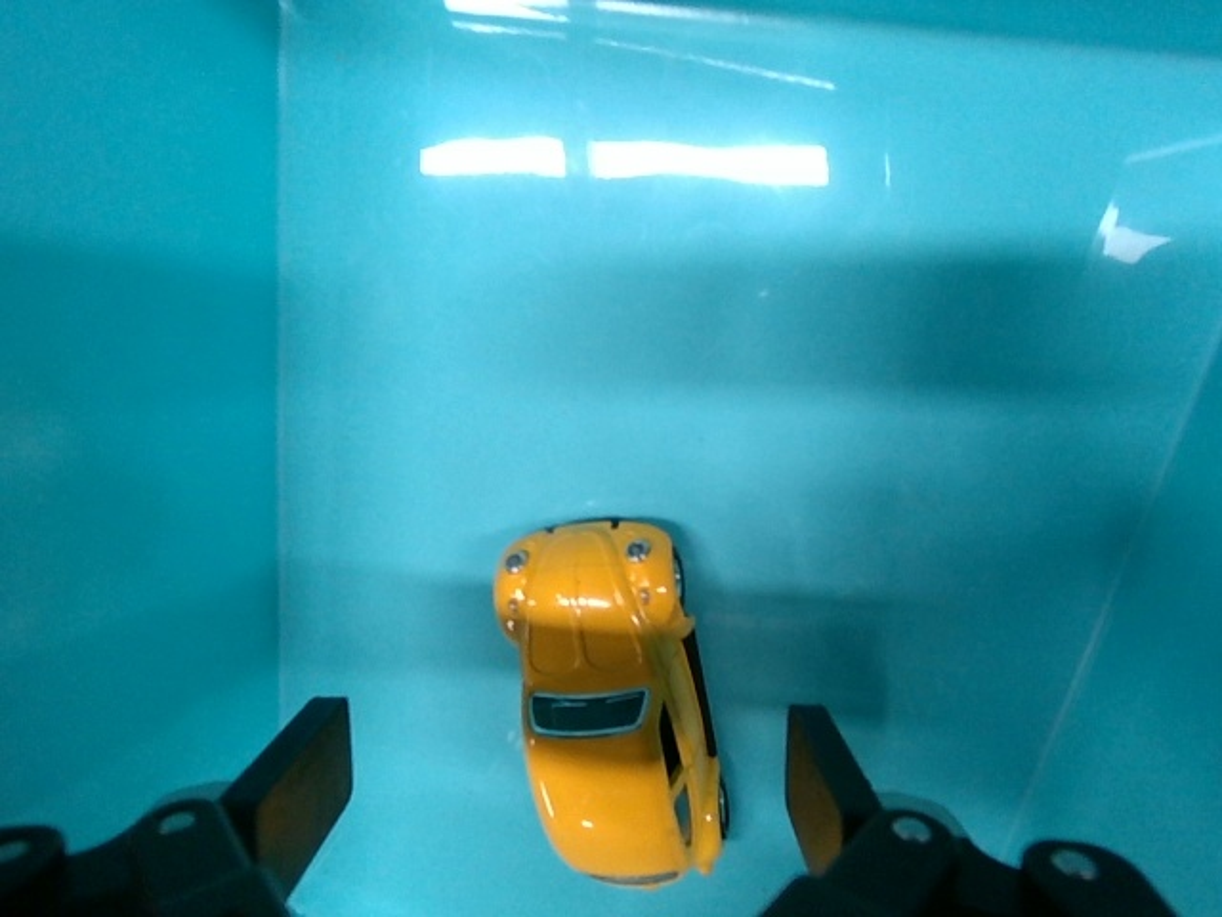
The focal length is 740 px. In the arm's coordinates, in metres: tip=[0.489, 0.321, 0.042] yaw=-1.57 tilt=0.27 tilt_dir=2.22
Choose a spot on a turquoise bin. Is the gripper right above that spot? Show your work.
Turquoise bin: pixel (837, 287)
Spot straight below the gripper: (573, 739)
Error right in the image ≈ 0.055 m
Error up in the image ≈ 0.097 m
Image right, in the arm's axes = (cos(yaw), sin(yaw)) = (cos(-1.57), sin(-1.57)) = (0.001, -1.000)
Image up, in the arm's axes = (-sin(yaw), cos(yaw)) = (1.000, 0.001)
Move = error right × image right + error up × image up = 0.055 × (0.001, -1.000) + 0.097 × (1.000, 0.001) = (0.097, -0.055) m
Goal = tip + move = (0.489, 0.321) + (0.097, -0.055) = (0.586, 0.266) m
Distance to move = √(0.097² + (-0.055)²) = 0.112 m
Lined up (within 0.02 m)? 0.112 ≥ 0.02, so no
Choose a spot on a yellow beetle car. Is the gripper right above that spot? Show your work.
Yellow beetle car: pixel (617, 725)
Spot straight below the gripper: (573, 739)
Error right in the image ≈ 0.010 m
Error up in the image ≈ 0.003 m
Image right, in the arm's axes = (cos(yaw), sin(yaw)) = (cos(-1.57), sin(-1.57)) = (0.001, -1.000)
Image up, in the arm's axes = (-sin(yaw), cos(yaw)) = (1.000, 0.001)
Move = error right × image right + error up × image up = 0.010 × (0.001, -1.000) + 0.003 × (1.000, 0.001) = (0.003, -0.010) m
Goal = tip + move = (0.489, 0.321) + (0.003, -0.010) = (0.492, 0.311) m
Distance to move = √(0.003² + (-0.010)²) = 0.010 m
Lined up (within 0.02 m)? 0.010 < 0.02, so yes
